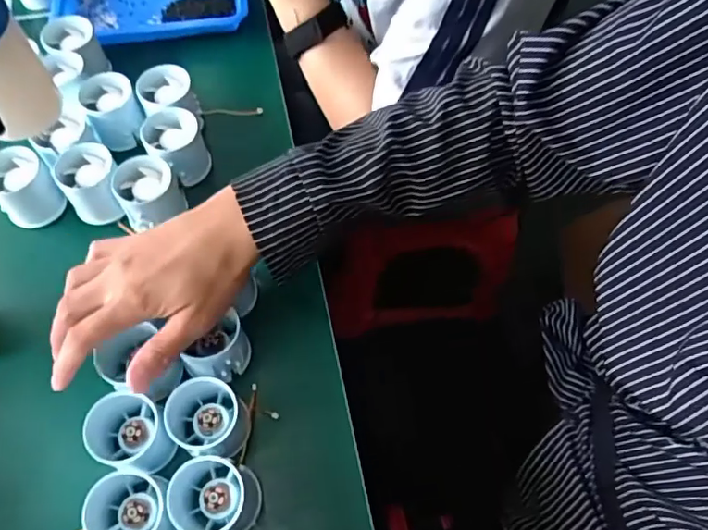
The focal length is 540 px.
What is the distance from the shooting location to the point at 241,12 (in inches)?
23.83

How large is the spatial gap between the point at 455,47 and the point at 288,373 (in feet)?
0.998

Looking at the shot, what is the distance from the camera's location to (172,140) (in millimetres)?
505

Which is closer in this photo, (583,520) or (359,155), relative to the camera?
(359,155)

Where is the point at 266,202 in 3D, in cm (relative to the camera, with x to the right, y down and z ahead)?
(-6.3, -4.4, 38.0)

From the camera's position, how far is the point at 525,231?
1.040 metres

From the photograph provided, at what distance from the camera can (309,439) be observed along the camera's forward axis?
41.6 centimetres

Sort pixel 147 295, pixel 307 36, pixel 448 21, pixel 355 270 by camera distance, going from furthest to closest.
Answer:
pixel 355 270, pixel 307 36, pixel 448 21, pixel 147 295

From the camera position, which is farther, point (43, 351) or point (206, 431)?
point (43, 351)

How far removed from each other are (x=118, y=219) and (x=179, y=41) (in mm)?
245

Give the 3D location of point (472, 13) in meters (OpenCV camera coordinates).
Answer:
(0.093, -0.199, 0.444)

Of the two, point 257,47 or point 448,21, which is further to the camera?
point 257,47

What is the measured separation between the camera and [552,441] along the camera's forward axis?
521 mm

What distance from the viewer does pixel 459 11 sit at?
443mm

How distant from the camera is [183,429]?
1.323ft

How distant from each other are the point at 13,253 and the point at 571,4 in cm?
60.7

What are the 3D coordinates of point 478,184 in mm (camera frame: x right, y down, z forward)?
(94, -61, 418)

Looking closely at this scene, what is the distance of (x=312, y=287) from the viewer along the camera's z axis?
0.482 meters

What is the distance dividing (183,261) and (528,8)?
1.121 feet

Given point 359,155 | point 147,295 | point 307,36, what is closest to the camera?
point 147,295

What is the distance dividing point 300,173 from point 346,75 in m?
0.199

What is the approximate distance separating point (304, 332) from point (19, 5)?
21.47 inches

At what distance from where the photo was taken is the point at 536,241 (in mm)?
1046
